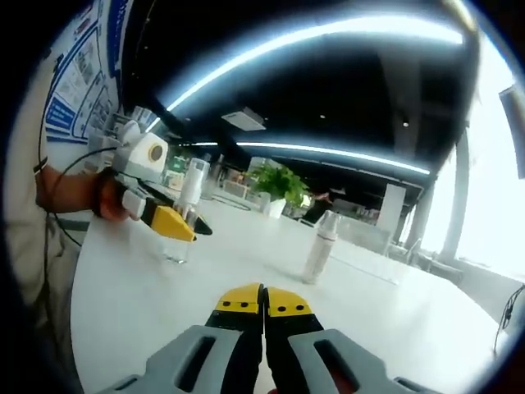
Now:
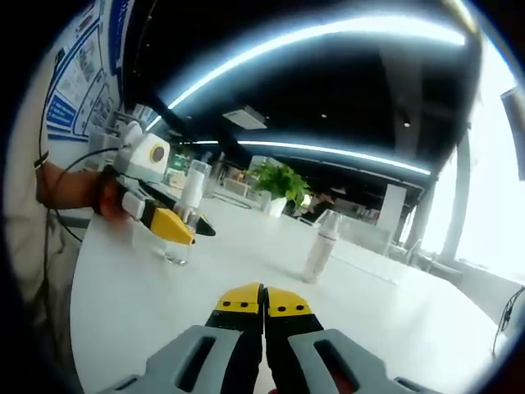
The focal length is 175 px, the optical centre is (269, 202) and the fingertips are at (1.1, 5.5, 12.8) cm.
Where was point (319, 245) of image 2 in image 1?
[318, 246]
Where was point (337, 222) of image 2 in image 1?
[336, 223]
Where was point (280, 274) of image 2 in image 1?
[279, 275]
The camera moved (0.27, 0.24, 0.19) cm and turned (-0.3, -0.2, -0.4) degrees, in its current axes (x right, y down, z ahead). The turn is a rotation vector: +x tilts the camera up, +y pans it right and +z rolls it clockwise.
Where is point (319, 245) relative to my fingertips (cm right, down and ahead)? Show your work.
In image 1: (318, 246)
Lens distortion: small
Corrected for the turn = (318, 246) rotated by (0.3, 0.2, 0.4) degrees = (318, 245)
Parallax in x = 318 - 319 = -1 px, too small to triangulate
Estimated depth ≈ 26.2 cm
Right of the camera ≈ 7.8 cm
Down from the camera ≈ 6.8 cm
From the fingertips = (right, down, depth) - fingertips = (7.8, 6.8, 26.2) - (1.1, 5.5, 12.8) = (6.7, 1.3, 13.4) cm
If I closed now, would that point be between the fingertips? no
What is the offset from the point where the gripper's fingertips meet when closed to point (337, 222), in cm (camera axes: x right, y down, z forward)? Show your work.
In image 1: (336, 223)
Lens distortion: small
Corrected for the turn = (336, 223) rotated by (0.3, 0.2, 0.4) degrees = (337, 223)
Parallax in y = 223 - 222 = 1 px, too small to triangulate
Estimated depth ≈ 26.0 cm
Right of the camera ≈ 10.7 cm
Down from the camera ≈ 3.2 cm
From the fingertips = (right, down, depth) - fingertips = (10.7, 3.2, 26.0) - (1.1, 5.5, 12.8) = (9.6, -2.3, 13.2) cm
If I closed now, would that point be between the fingertips? no
